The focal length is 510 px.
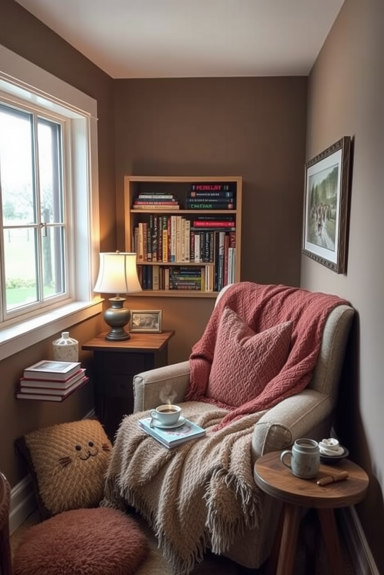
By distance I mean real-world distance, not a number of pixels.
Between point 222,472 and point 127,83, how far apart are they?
268cm

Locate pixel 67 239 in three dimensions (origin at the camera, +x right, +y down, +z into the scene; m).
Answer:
(-0.74, -0.28, 3.03)

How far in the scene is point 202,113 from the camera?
11.1 ft

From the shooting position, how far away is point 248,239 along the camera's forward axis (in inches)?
137

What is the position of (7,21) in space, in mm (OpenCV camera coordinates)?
(-768, -1109, 2111)

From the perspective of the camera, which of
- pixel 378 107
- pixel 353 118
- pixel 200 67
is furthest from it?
pixel 200 67

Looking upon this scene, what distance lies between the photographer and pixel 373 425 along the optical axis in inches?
67.4

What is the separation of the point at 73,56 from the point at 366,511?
8.55ft

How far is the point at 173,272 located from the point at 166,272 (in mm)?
50

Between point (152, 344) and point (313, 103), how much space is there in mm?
1729

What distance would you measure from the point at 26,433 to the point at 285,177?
225cm

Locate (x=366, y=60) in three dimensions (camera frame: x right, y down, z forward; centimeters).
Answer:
(63, -82, 184)

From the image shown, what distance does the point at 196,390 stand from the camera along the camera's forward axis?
2.43 meters

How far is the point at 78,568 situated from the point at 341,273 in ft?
5.01

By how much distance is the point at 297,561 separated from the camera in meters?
1.95

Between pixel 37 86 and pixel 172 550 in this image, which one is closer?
pixel 172 550

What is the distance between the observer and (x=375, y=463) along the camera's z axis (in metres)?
1.69

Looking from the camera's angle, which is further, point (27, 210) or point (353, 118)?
point (27, 210)

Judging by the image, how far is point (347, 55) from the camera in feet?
7.06

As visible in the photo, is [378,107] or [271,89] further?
[271,89]

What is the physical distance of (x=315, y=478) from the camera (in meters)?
1.53

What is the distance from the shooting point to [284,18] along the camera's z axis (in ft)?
7.77

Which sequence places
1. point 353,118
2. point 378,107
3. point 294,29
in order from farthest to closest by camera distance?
1. point 294,29
2. point 353,118
3. point 378,107
